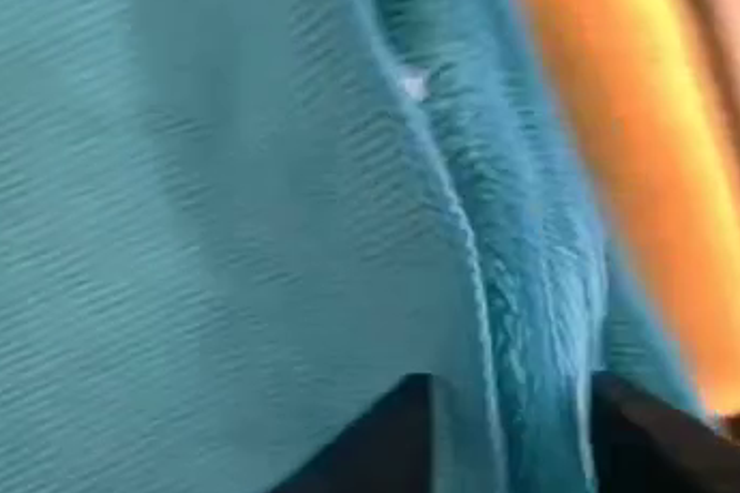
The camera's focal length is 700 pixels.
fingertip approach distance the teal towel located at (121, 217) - 1.9 centimeters
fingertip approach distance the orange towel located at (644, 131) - 2.5 centimeters
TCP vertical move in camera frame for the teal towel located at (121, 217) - up
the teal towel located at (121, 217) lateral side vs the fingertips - left
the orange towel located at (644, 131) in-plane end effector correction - 2.3 centimeters to the right and 3.8 centimeters up
